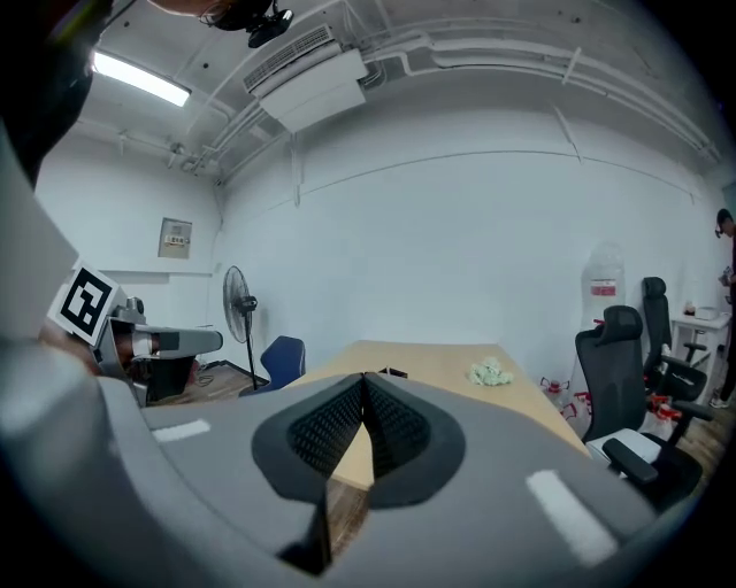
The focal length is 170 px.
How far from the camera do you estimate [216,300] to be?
218.0cm

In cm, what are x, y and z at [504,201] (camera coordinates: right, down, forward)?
(92.7, -58.5, 90.6)

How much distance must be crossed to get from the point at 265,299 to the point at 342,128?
1.970m

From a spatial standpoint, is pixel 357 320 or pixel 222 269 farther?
pixel 222 269

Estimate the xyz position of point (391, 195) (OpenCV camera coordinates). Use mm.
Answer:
(197, -698, 1202)

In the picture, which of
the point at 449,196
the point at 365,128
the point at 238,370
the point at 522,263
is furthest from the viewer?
the point at 238,370

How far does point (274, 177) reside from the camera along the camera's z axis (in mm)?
1691

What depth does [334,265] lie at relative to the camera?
1.389 meters

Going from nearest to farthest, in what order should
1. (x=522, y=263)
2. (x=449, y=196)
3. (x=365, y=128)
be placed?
1. (x=522, y=263)
2. (x=449, y=196)
3. (x=365, y=128)

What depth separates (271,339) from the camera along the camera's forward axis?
1.709 m

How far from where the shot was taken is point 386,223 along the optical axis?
122.0 cm

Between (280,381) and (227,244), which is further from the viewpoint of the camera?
(227,244)

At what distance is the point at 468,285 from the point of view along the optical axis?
1023 mm

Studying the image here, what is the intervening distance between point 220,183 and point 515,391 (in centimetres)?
382.5

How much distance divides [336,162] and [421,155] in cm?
77.4

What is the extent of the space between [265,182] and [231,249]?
1016 mm

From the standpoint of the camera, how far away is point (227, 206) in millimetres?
2112

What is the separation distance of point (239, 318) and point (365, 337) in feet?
4.219

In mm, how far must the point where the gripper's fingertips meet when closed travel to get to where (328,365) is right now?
856

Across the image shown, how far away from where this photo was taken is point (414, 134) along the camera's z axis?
1117mm

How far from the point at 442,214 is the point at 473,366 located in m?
0.952

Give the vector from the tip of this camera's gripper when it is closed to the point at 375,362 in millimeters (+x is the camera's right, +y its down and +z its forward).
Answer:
(62, 341, 783)

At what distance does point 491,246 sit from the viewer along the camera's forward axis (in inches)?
37.76

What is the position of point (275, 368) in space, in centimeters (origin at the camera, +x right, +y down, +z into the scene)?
(-63.6, 56.2, 109.2)

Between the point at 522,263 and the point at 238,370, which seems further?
the point at 238,370

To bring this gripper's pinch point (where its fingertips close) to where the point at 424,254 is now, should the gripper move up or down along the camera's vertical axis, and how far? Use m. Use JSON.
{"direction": "up", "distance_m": 0.287}

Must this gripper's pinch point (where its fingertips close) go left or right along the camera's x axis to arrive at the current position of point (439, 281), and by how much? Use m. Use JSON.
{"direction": "right", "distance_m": 0.498}
